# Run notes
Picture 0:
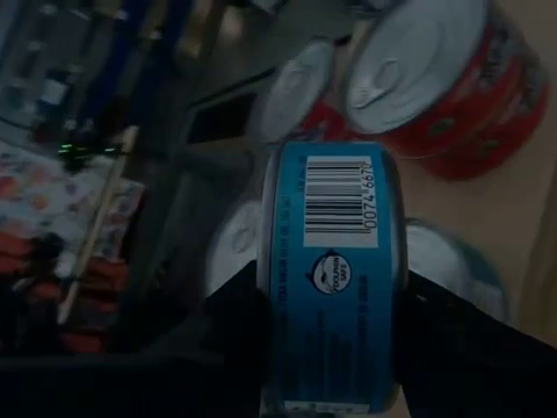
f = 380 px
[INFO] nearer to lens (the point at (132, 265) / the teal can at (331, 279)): teal can at (331, 279)
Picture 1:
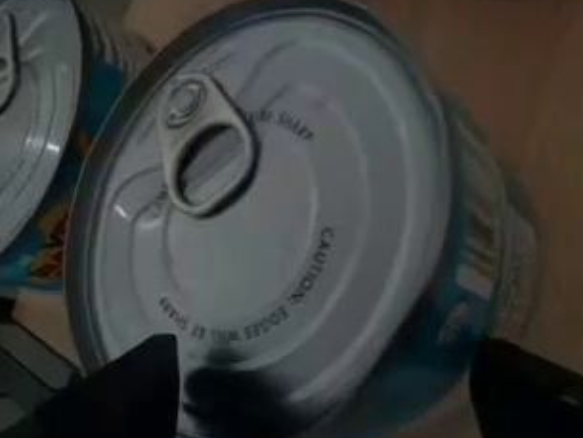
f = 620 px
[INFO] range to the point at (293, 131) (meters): 0.1
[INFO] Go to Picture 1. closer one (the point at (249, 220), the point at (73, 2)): point at (249, 220)
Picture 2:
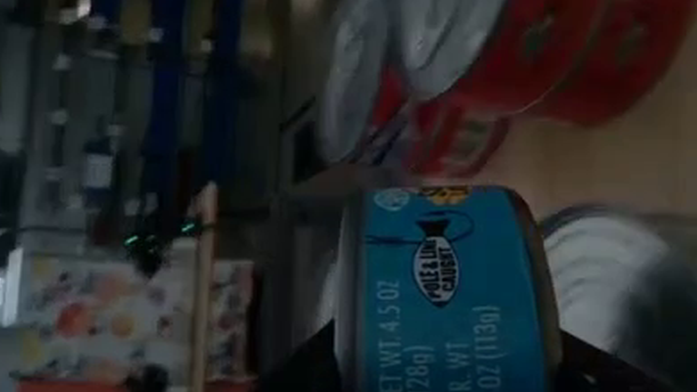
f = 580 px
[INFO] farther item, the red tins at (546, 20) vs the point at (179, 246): point at (179, 246)
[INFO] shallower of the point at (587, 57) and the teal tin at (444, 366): teal tin at (444, 366)
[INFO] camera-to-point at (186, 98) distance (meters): 3.7
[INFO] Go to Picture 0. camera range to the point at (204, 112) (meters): 3.4
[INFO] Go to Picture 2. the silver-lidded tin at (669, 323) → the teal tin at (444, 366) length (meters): 0.1
